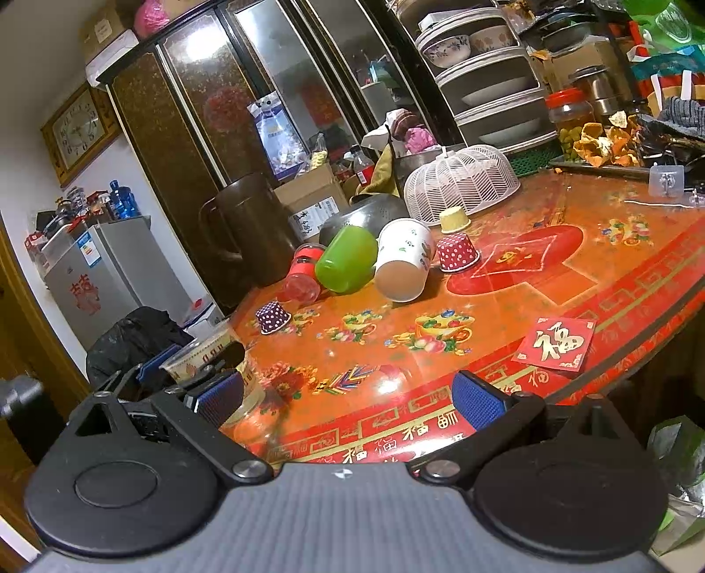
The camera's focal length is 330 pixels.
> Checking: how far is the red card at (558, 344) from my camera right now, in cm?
19 centimetres.
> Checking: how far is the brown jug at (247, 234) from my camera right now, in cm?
73 centimetres.
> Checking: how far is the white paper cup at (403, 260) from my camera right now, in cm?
32 centimetres.
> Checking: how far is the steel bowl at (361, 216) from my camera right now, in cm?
67 centimetres.
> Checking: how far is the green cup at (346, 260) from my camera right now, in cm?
44 centimetres.
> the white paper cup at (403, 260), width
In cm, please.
6 centimetres.
